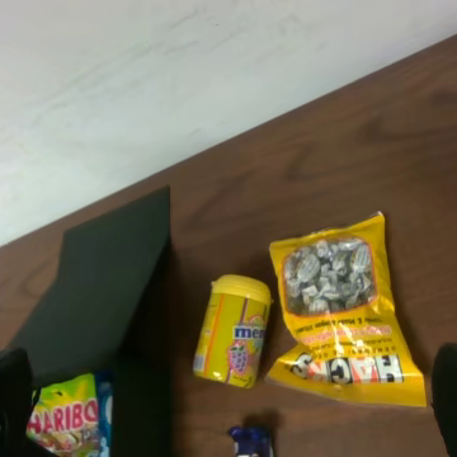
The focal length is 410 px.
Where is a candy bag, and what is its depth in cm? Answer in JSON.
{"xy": [349, 363], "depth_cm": 31.7}
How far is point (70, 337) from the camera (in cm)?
43.3
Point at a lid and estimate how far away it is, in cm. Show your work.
Location: (234, 284)
Endpoints: (216, 281), (269, 293)
Size in pixels = √((269 − 216)² + (293 − 281)²) = 54 px
Physical size ≈ 5.0 cm
Distance from the camera = focal length × physical size / size in pixels = 410 × 5.0 / 54 = 38.0 cm
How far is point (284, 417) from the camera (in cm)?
35.1
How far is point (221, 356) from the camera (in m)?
0.346
